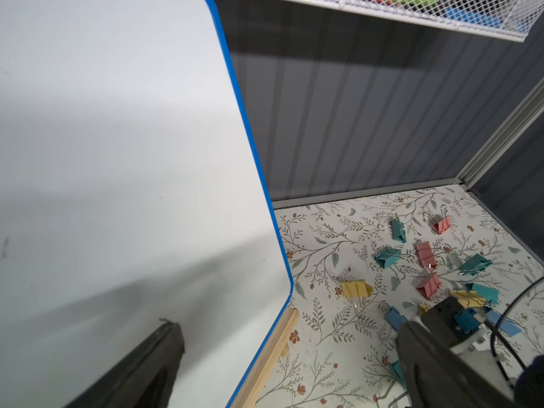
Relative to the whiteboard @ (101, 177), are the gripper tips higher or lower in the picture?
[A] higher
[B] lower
B
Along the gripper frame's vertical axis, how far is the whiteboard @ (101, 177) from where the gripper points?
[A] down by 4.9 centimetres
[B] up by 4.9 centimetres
B
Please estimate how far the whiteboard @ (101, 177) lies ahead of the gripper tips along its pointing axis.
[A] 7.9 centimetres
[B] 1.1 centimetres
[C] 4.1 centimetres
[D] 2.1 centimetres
C
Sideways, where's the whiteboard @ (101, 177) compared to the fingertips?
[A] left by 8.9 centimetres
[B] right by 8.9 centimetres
A
